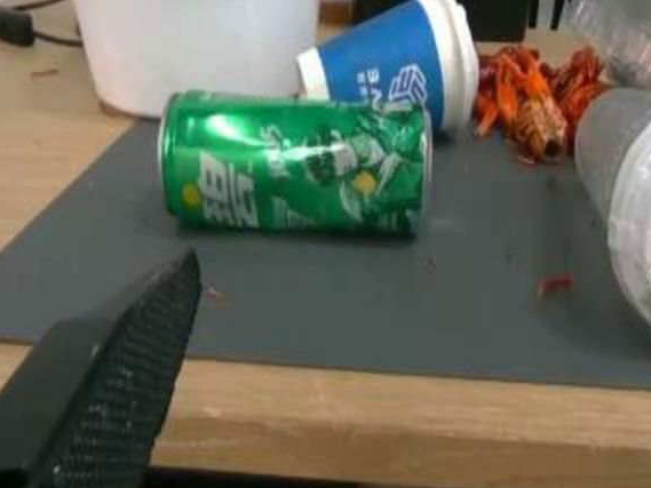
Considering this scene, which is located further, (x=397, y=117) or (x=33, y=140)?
(x=33, y=140)

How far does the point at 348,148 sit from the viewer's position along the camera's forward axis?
0.285 meters

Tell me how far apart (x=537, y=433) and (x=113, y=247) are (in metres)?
0.222

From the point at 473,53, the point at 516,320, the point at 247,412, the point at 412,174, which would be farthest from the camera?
the point at 473,53

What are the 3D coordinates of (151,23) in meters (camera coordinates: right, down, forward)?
(-0.122, -0.118, 0.402)

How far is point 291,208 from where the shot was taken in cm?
29.8

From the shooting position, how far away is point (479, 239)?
1.017ft

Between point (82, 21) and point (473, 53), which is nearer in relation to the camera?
point (473, 53)

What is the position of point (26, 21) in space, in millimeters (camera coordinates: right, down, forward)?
(-314, -178, 609)

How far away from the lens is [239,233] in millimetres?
313

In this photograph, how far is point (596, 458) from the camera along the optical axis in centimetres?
20.1

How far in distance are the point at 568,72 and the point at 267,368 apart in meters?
0.348

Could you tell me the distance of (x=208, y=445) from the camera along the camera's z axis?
219 millimetres

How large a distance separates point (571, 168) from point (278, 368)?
26.0 centimetres

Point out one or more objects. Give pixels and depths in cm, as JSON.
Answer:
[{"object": "green can", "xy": [295, 162], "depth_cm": 28.8}]

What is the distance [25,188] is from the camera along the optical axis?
36.6 cm

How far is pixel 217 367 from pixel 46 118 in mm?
305

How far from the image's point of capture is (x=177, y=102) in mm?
302
